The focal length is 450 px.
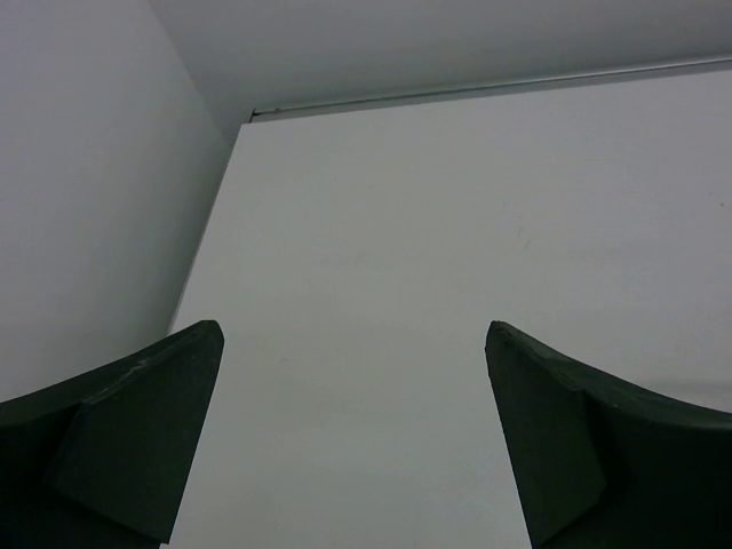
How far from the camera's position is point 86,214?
0.463m

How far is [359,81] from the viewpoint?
24.83 inches

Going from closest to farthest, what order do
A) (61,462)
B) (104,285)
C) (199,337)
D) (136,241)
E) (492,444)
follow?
(61,462) < (199,337) < (492,444) < (104,285) < (136,241)

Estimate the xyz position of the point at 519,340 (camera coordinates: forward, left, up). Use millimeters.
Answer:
(119, -40, -16)

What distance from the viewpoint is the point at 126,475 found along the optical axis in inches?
3.62

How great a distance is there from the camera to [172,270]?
0.592 m

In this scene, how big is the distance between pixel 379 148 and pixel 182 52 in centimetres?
32.6

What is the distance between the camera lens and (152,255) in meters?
0.558

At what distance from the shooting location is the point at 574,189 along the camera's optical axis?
0.447 meters

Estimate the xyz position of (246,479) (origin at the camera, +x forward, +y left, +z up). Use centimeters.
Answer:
(35.0, 9.6, -15.7)

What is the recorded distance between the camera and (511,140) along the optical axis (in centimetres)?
50.2

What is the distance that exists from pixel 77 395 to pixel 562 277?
1.269 feet

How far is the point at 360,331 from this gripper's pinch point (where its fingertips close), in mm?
257

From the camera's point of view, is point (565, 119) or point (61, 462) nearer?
point (61, 462)

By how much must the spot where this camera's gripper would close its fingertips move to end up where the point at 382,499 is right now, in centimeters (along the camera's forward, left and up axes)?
(17.5, -1.6, -14.3)

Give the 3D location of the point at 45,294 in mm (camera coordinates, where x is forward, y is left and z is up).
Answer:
(416, 305, -13)

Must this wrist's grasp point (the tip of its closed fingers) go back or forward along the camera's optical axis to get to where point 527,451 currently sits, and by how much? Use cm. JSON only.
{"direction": "back", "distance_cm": 3.8}

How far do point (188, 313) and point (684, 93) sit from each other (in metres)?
0.589

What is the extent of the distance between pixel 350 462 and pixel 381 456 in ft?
0.079

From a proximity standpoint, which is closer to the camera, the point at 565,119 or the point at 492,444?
the point at 492,444

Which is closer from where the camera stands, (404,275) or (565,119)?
(404,275)

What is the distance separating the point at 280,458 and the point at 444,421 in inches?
5.23

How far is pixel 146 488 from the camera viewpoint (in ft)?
0.330

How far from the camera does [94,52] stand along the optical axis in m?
0.477

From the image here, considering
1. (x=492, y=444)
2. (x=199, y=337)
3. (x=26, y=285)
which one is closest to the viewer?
(x=199, y=337)

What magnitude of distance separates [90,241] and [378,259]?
11.99 inches

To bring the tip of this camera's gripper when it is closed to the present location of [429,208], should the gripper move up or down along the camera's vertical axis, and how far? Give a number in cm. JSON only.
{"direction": "up", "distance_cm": 9.1}
